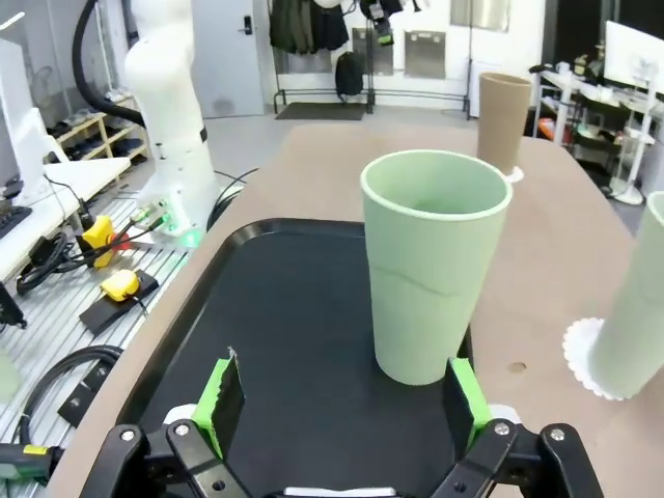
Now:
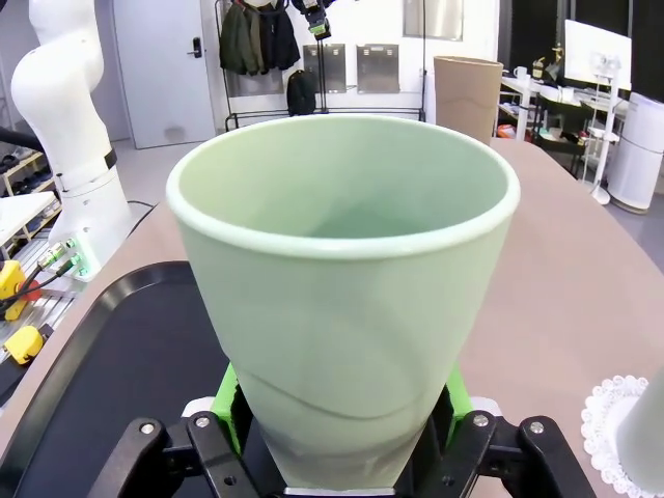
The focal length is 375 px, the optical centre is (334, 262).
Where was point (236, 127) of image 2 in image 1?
[284, 104]
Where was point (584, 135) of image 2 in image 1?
[621, 134]
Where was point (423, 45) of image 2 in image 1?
[470, 34]
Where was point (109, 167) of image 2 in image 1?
[202, 141]
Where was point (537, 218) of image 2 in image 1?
[552, 207]
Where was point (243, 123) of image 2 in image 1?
[290, 101]
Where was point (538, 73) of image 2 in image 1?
[581, 69]
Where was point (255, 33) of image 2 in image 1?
[306, 14]
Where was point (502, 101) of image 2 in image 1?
[544, 94]
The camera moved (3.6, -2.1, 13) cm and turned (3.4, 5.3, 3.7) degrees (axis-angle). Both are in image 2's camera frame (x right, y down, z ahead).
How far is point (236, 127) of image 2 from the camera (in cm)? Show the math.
Same point in image 1: (284, 104)
Lens distortion: too large to triangulate
Depth: about 382.9 cm
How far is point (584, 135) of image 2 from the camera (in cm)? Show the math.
Same point in image 1: (621, 134)
Lens distortion: too large to triangulate
Depth: about 212.9 cm
